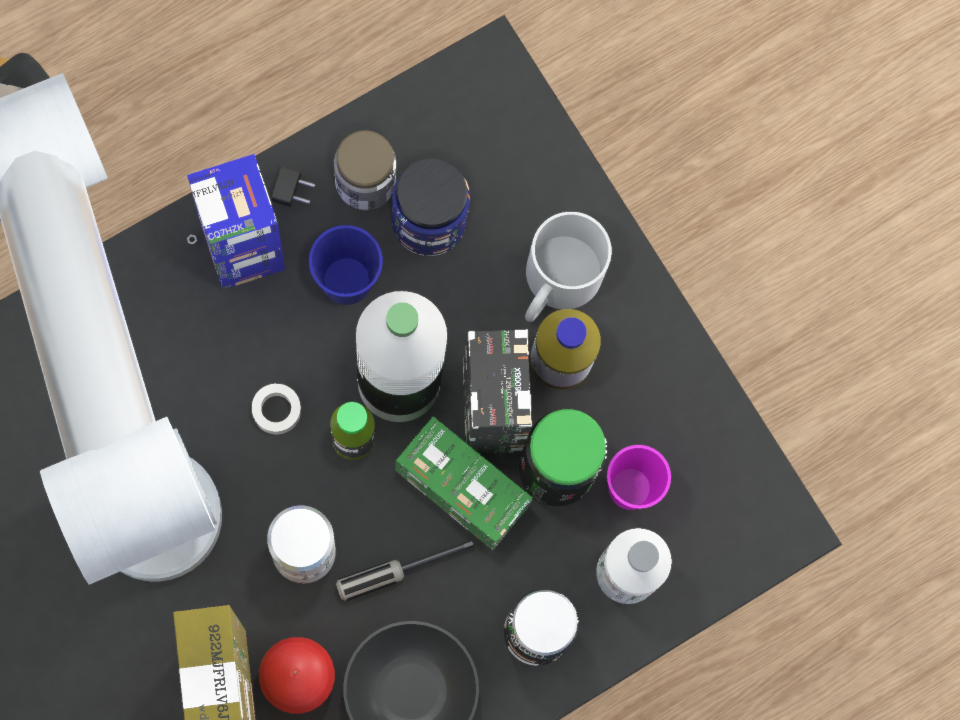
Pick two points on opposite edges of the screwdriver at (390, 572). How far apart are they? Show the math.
Actual span ≈ 14.9 cm
Endpoints: (338, 591), (472, 543)
Span in pixels = sqrt((472 - 338)^2 + (591 - 543)^2) = 142 px
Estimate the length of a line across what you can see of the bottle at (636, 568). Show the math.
Actual span ≈ 6.4 cm
Endpoints: (611, 543), (656, 589)
Span in pixels = sqrt((656 - 611)^2 + (589 - 543)^2) = 64 px
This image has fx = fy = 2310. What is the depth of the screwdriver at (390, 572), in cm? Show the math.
Depth = focal length * actual span / span in pixels = 2310 * 14.9 / 142 = 242.4 cm
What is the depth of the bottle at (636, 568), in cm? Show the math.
Depth = focal length * actual span / span in pixels = 2310 * 6.4 / 64 = 231.0 cm
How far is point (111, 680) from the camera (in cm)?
238.7
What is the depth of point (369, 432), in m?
2.349
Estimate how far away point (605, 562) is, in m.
2.335
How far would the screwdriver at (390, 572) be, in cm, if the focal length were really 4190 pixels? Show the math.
Depth = focal length * actual span / span in pixels = 4190 * 14.9 / 142 = 439.7 cm
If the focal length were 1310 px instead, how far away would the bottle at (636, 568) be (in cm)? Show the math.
Depth = focal length * actual span / span in pixels = 1310 * 6.4 / 64 = 131.0 cm
